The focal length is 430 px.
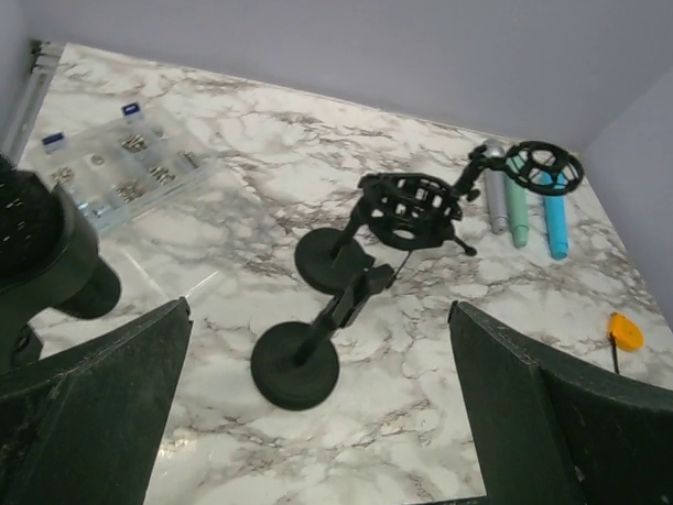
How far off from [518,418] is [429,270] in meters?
0.610

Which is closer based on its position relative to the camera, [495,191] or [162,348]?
[162,348]

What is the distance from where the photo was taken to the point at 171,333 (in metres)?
0.132

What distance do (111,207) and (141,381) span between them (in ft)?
1.689

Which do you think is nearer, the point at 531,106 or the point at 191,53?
the point at 191,53

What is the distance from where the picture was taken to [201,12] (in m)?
0.705

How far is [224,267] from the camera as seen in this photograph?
572 millimetres

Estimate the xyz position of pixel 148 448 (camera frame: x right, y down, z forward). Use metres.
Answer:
(-0.051, 0.053, 0.115)

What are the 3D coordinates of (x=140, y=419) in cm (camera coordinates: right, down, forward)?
(-5.1, 4.3, 11.1)

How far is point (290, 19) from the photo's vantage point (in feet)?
2.392

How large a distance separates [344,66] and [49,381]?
32.69 inches

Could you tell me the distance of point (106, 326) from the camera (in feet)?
1.584

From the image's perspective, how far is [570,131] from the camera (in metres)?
1.021

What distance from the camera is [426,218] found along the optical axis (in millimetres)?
479

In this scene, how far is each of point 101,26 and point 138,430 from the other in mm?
800

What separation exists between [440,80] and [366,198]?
551 mm

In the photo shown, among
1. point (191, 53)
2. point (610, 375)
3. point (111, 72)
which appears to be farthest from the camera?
point (191, 53)

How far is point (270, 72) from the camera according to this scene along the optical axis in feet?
2.653

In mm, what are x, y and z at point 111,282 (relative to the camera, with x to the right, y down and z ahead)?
(-140, 19, 267)

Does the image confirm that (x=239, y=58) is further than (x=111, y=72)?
Yes

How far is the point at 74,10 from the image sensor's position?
0.680m

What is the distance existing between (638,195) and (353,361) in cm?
79.4

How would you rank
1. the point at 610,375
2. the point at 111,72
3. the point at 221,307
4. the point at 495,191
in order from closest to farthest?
the point at 610,375 → the point at 221,307 → the point at 111,72 → the point at 495,191
